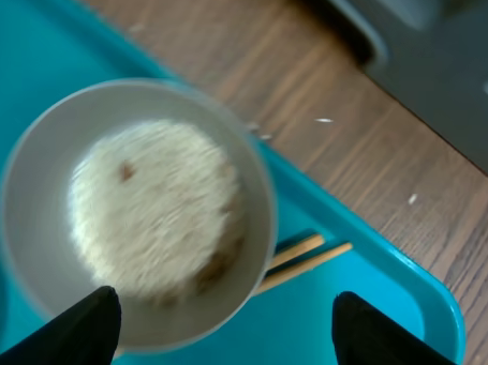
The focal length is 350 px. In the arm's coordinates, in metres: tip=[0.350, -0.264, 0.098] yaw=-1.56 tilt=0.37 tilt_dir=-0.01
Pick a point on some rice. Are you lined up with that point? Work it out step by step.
Rice: pixel (157, 207)
Spot straight below the gripper: (225, 232)
Gap right in the picture ~ -0.036 m
Gap up in the picture ~ 0.012 m
Picture right, in the arm's axes = (cos(yaw), sin(yaw)) = (cos(-1.56), sin(-1.56)) = (0.011, -1.000)
Picture up, in the arm's axes = (-sin(yaw), cos(yaw)) = (1.000, 0.011)
Move = gap right * picture right + gap up * picture up = -0.036 * (0.011, -1.000) + 0.012 * (1.000, 0.011) = (0.012, 0.036) m
Target = tip + move = (0.350, -0.264) + (0.012, 0.036) = (0.362, -0.228) m
Distance to move = sqrt(0.012**2 + 0.036**2) = 0.038 m
Lined up (within 0.02 m)? 0.038 >= 0.02, so no
